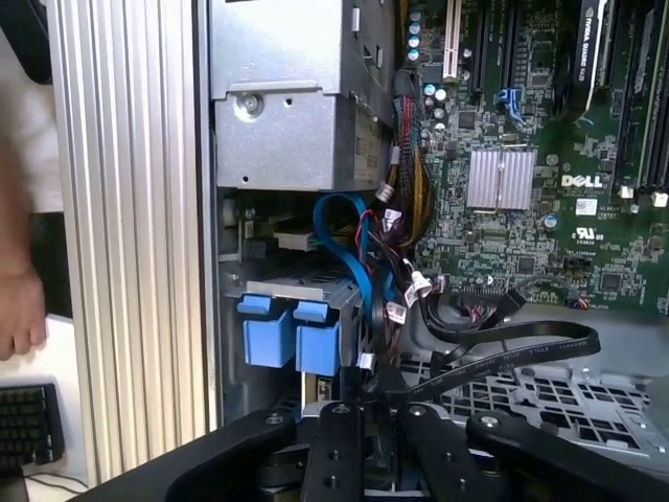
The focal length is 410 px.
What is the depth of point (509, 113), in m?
0.29
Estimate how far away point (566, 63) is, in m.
0.24
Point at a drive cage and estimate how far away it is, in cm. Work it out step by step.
Pixel: (298, 288)
Edges: (243, 338), (360, 310)
Size in pixels = √((360 - 243)² + (338 - 310)²) = 120 px
Real size ≈ 6.8 cm
Depth = focal length · real size / size in pixels = 410 · 6.8 / 120 = 23.2 cm
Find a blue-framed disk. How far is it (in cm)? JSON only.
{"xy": [270, 335], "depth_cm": 22.6}
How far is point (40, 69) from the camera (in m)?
0.52
